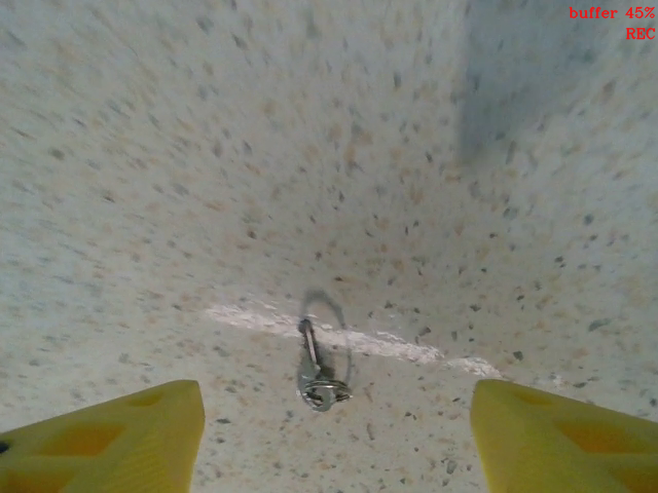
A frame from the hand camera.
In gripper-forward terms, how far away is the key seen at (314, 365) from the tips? 3.1 cm in the pointing direction.
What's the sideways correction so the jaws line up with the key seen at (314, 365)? 0.7 cm left.
